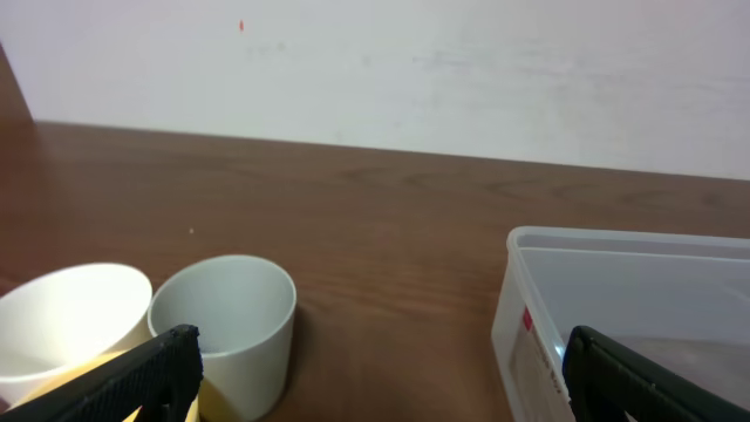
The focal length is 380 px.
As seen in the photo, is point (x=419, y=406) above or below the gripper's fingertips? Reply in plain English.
Point (x=419, y=406) appears below the gripper's fingertips in the photo.

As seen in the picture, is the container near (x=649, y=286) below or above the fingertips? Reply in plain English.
The container near (x=649, y=286) appears above the fingertips in the picture.

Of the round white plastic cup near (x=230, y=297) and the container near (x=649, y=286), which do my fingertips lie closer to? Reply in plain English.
Weighing the round white plastic cup near (x=230, y=297) against the container near (x=649, y=286), the one closer to the hand is the round white plastic cup.

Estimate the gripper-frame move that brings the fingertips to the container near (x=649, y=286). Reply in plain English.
The fingertips will meet the container near (x=649, y=286) after a gripper-frame move of 21.1 cm to the right, 11.0 cm down and 16.8 cm forward.

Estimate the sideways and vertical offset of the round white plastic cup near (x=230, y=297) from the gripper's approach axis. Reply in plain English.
Aligning the claw with the round white plastic cup near (x=230, y=297) in the tool frame takes 9.9 cm to the left and 9.2 cm down.

